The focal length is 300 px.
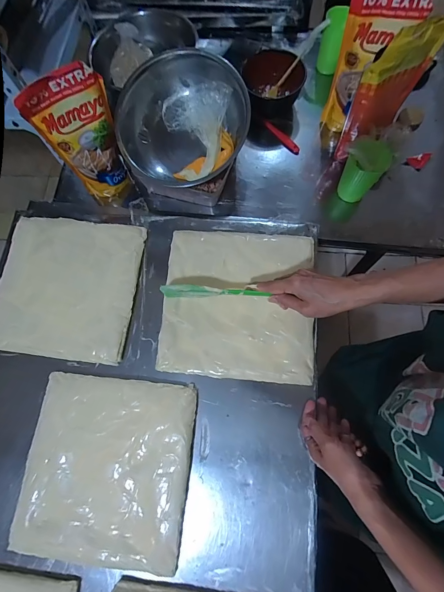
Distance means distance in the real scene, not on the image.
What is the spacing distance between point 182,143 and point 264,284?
1.342 ft

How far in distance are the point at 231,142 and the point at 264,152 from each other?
0.104m

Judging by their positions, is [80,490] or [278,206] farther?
[278,206]

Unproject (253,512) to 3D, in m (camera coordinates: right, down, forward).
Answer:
(0.046, 0.319, 0.445)

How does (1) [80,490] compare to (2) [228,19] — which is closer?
(1) [80,490]

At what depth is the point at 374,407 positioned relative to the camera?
1.522 ft

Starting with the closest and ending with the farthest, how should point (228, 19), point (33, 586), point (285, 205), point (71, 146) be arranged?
1. point (33, 586)
2. point (71, 146)
3. point (285, 205)
4. point (228, 19)

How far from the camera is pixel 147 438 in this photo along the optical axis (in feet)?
1.516

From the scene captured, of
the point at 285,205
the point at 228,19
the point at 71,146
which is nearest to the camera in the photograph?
the point at 71,146

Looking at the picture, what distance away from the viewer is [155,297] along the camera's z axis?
54.2 centimetres

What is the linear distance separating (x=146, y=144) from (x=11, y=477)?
65.7 centimetres

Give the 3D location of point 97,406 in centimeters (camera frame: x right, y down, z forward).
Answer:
(-19.8, 17.5, 48.0)

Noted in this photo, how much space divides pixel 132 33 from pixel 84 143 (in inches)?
12.48

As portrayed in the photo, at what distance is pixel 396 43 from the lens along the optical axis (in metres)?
0.459

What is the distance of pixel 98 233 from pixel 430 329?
0.534 meters

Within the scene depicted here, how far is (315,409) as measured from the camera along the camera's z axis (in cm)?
46.1

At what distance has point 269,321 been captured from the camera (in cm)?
49.6

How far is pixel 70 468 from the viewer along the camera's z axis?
45.6cm

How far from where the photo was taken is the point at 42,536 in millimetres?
432

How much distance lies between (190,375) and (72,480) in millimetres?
230

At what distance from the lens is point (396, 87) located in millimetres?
543

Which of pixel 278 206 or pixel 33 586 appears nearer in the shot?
pixel 33 586

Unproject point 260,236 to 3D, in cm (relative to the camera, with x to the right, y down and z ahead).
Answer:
(6.9, -10.8, 54.7)
